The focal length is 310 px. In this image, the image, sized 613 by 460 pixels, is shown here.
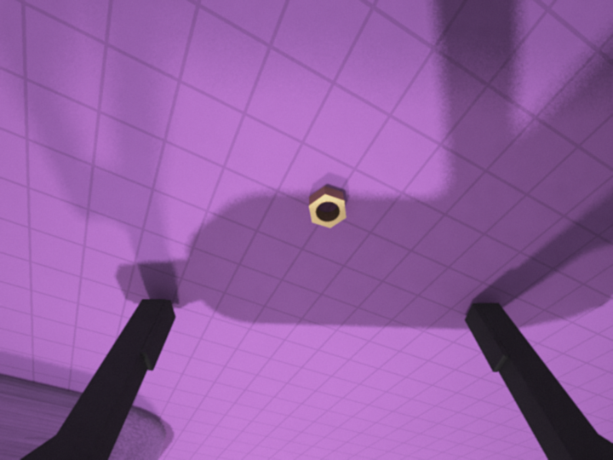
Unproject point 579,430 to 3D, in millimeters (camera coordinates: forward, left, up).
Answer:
(77, -69, -50)

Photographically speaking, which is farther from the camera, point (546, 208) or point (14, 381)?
point (14, 381)

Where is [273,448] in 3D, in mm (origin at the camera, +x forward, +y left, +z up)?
(197, 21, -141)

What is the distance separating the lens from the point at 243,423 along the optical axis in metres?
0.18

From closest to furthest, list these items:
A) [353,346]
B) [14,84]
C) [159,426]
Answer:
[14,84] → [353,346] → [159,426]

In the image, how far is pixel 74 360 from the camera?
0.14m

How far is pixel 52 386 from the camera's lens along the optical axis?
152mm

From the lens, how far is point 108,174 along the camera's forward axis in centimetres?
8.4

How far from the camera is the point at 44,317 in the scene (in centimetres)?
12.1

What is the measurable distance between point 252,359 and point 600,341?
14.7 centimetres

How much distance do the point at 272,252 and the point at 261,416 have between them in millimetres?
121

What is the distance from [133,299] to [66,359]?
0.196 feet

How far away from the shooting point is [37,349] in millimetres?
134

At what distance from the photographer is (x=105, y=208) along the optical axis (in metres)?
0.09

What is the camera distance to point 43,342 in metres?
0.13

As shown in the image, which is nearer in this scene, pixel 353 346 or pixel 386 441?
pixel 353 346

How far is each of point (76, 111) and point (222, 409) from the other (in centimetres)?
15.6

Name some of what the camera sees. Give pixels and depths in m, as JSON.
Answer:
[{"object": "nut", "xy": [329, 215], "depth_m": 0.089}]
